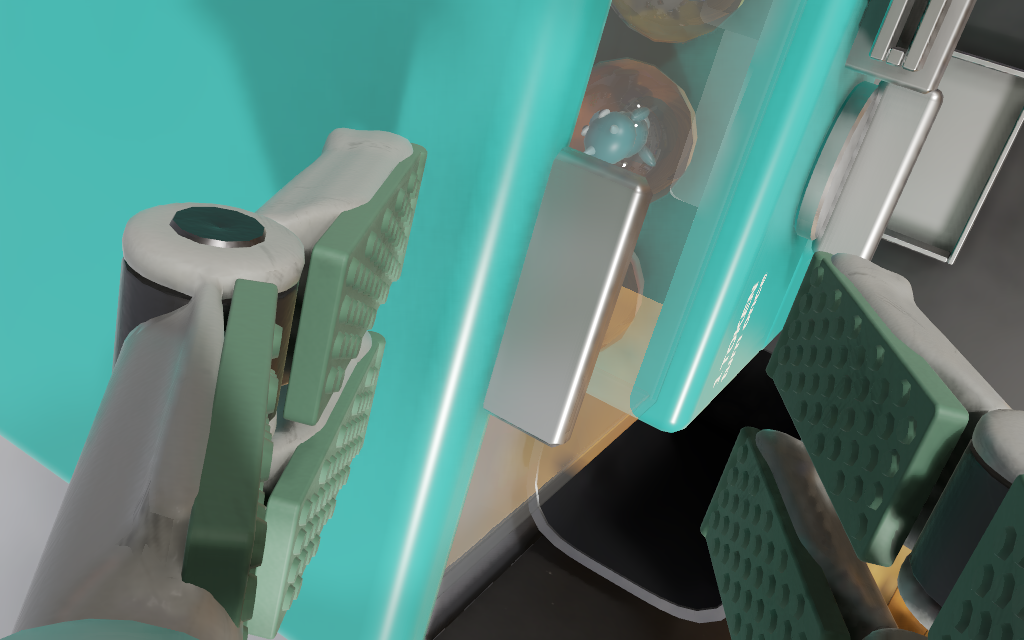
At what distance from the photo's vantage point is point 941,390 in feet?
0.319

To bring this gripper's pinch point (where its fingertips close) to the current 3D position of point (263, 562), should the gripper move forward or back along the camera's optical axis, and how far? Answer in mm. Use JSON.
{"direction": "back", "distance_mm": 23}

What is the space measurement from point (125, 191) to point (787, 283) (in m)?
0.289

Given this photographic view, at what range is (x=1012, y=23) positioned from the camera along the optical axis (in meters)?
0.422

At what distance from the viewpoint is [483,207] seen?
5.80 inches

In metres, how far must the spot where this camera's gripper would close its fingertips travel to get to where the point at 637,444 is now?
1.123

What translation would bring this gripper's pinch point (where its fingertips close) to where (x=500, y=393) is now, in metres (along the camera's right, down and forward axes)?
(-0.011, 0.001, 0.036)

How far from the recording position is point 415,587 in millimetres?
180

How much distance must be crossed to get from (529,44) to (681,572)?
0.984 m

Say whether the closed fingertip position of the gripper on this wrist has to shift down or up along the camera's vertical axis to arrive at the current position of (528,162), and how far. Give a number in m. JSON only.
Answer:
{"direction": "up", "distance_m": 0.036}

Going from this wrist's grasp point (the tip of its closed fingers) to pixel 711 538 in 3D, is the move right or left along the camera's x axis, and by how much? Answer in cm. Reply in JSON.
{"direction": "right", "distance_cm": 2.3}

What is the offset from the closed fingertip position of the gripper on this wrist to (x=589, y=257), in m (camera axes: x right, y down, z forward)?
(0.004, -0.021, 0.021)

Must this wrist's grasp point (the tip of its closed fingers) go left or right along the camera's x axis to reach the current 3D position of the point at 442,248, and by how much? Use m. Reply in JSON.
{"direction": "left", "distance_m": 0.020}

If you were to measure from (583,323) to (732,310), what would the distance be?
0.175 meters

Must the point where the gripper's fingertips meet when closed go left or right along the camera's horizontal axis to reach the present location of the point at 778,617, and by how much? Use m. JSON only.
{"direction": "right", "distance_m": 0.025}

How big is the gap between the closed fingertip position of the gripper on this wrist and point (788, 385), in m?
0.030

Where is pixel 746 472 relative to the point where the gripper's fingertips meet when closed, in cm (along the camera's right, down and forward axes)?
(2.6, 1.1, 1.2)

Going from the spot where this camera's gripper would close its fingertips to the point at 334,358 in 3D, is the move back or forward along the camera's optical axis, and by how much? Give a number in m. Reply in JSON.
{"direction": "back", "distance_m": 0.032}

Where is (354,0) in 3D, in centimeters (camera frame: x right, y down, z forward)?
(-2.5, -5.0, 14.9)

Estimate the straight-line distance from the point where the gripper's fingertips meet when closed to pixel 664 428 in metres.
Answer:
0.214
